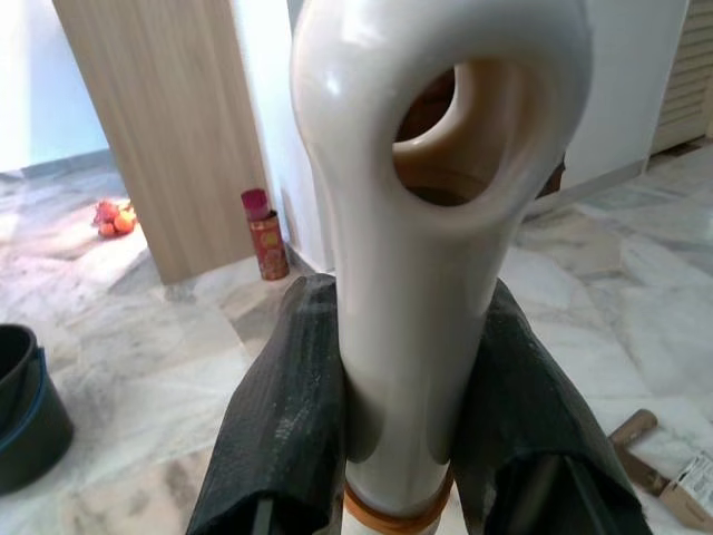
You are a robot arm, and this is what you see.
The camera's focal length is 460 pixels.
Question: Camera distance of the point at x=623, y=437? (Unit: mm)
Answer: 937

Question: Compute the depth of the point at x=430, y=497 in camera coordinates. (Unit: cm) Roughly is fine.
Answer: 8

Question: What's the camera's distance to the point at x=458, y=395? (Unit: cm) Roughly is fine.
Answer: 7

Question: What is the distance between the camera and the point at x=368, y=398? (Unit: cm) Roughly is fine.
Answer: 7

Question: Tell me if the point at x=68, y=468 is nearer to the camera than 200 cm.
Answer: Yes

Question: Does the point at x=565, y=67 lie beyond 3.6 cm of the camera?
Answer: Yes

